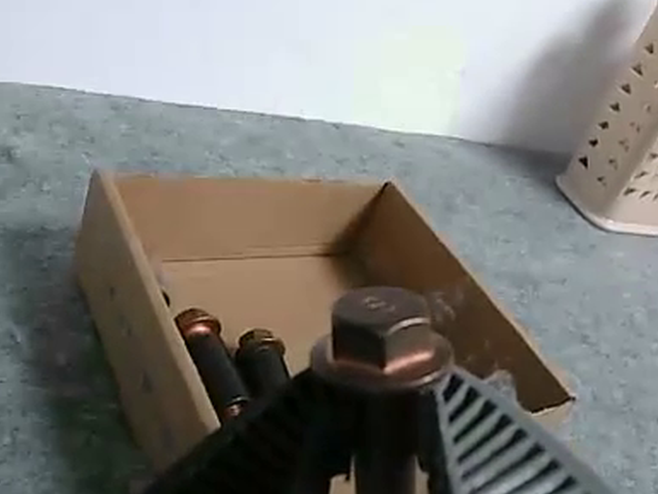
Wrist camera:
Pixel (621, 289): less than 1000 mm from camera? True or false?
True.
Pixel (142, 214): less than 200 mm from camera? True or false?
False.
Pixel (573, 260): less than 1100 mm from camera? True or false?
True.
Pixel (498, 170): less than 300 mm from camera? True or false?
False.
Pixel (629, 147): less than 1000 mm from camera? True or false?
True.
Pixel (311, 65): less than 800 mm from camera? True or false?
True.
